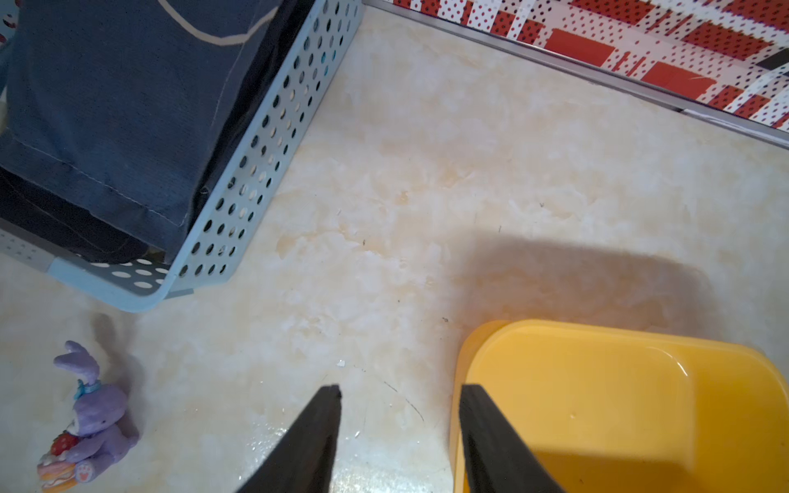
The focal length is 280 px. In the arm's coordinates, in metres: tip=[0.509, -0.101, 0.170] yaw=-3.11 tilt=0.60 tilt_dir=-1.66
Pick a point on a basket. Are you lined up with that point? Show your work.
Basket: pixel (135, 284)
Spot straight below the gripper: (384, 326)
Gap right in the image ≈ -0.152 m
Gap up in the image ≈ 0.036 m
Image right, in the arm's axes = (cos(yaw), sin(yaw)) = (cos(-3.11), sin(-3.11)) = (-1.000, -0.032)
Image up, in the arm's axes = (-sin(yaw), cos(yaw)) = (0.032, -1.000)
Move = gap right * image right + gap up * image up = -0.152 * (-1.000, -0.032) + 0.036 * (0.032, -1.000) = (0.153, -0.031) m
Target = tip + move = (0.509, -0.101) + (0.153, -0.031) = (0.662, -0.132) m
Distance to move = sqrt(0.153^2 + (-0.031)^2) = 0.156 m
Lined up (within 0.02 m)? 0.156 >= 0.02, so no
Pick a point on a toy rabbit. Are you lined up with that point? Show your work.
Toy rabbit: pixel (91, 445)
Spot straight below the gripper: (384, 326)
Gap right in the image ≈ -0.208 m
Gap up in the image ≈ -0.069 m
Image right, in the arm's axes = (cos(yaw), sin(yaw)) = (cos(-3.11), sin(-3.11)) = (-1.000, -0.032)
Image up, in the arm's axes = (-sin(yaw), cos(yaw)) = (0.032, -1.000)
Move = gap right * image right + gap up * image up = -0.208 * (-1.000, -0.032) + (-0.069) * (0.032, -1.000) = (0.206, 0.076) m
Target = tip + move = (0.509, -0.101) + (0.206, 0.076) = (0.715, -0.025) m
Distance to move = sqrt(0.206^2 + 0.076^2) = 0.220 m
Lined up (within 0.02 m)? 0.220 >= 0.02, so no
